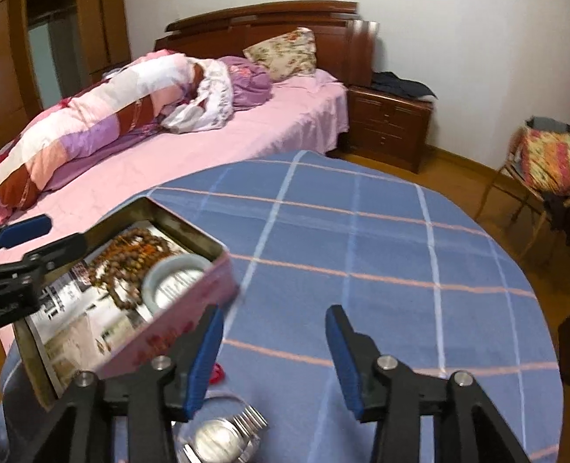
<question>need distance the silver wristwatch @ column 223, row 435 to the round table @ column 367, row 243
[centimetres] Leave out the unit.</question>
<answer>22.5</answer>
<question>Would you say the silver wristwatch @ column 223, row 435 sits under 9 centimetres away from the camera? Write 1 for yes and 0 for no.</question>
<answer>0</answer>
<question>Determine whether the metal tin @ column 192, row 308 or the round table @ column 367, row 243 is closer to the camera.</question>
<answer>metal tin</answer>
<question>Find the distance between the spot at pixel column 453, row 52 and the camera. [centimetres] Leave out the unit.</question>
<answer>124.8</answer>
